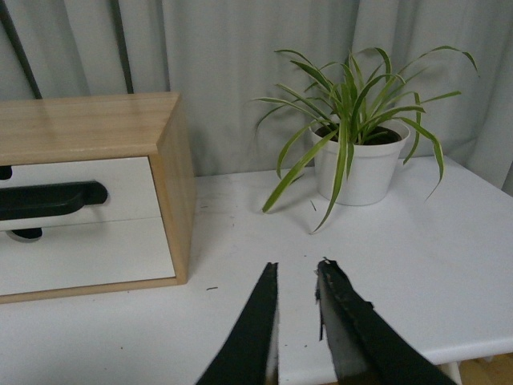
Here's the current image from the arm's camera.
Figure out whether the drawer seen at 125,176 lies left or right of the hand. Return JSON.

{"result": "left"}

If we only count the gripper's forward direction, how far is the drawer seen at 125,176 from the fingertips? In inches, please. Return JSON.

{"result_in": 9.4}

